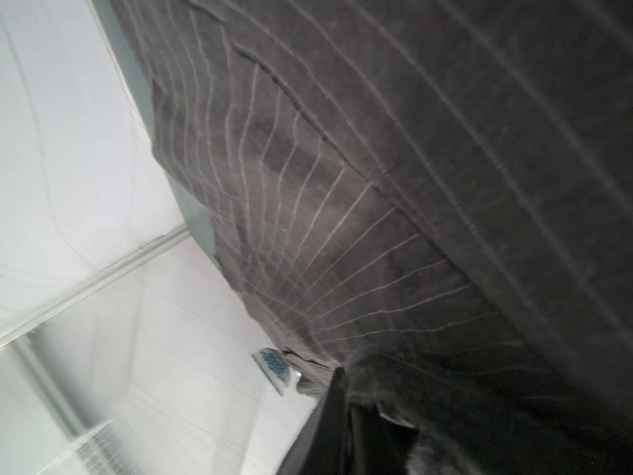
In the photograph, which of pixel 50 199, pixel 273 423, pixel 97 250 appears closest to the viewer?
pixel 50 199

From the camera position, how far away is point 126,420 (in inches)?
26.22

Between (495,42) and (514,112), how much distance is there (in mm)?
11

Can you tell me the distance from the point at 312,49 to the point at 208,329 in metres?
0.811

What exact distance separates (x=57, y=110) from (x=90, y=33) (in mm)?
110

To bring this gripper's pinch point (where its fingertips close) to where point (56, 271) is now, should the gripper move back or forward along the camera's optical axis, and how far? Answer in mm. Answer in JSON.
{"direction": "forward", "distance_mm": 519}

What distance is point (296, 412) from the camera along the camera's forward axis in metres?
0.761

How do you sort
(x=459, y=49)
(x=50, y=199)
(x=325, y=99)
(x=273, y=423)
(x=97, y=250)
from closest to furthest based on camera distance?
(x=459, y=49) → (x=325, y=99) → (x=50, y=199) → (x=97, y=250) → (x=273, y=423)

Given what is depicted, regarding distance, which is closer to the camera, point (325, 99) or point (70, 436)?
point (325, 99)

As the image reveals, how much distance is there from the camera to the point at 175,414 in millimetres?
696

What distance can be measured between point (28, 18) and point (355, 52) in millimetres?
406

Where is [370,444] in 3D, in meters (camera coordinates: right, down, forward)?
(0.013, 0.045, 0.062)

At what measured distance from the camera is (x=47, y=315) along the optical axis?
66.7 centimetres

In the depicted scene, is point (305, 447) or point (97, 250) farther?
point (97, 250)

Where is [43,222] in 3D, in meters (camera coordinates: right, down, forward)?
(-0.455, -0.024, 0.498)

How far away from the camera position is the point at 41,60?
0.323m

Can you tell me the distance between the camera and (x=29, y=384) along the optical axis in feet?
2.031

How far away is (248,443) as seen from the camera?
0.715 m

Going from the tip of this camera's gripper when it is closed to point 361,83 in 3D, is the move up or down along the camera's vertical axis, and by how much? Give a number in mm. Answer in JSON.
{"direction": "up", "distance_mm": 82}

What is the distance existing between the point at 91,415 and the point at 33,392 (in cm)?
11.5

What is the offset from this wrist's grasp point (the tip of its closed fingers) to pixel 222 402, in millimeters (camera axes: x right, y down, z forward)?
(-247, 352, 631)

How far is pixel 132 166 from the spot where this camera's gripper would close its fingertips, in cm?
58.1

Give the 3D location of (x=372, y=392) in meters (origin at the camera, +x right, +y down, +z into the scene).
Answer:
(0.018, 0.046, 0.084)

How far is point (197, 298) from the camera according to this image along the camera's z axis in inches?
30.87

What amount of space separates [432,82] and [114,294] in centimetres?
88.0

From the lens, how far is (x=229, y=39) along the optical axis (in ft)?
0.253

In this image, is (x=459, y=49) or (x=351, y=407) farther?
(x=351, y=407)
